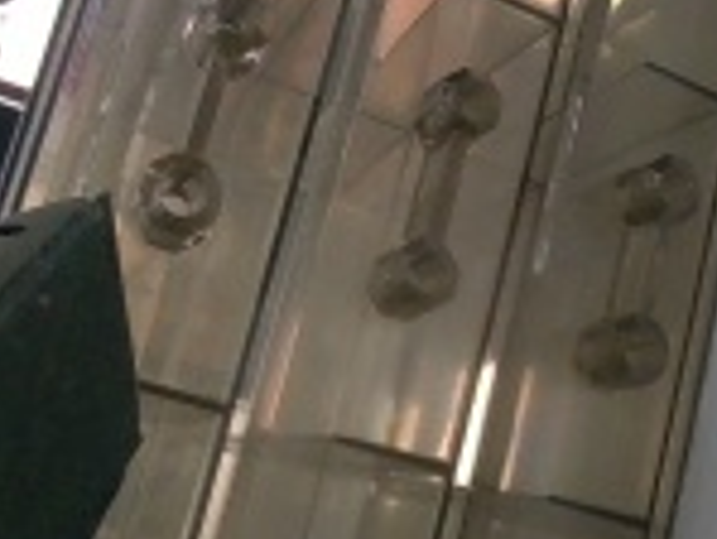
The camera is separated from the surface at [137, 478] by 13.5 cm.
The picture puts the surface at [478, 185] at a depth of 15.1 cm.
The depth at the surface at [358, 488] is 14.3 cm.
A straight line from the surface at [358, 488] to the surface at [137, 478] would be 3.0 cm long.
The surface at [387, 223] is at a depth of 14.8 cm.
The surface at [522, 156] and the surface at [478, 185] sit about 0.9 cm from each other.
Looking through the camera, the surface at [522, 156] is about 15.5 cm away.
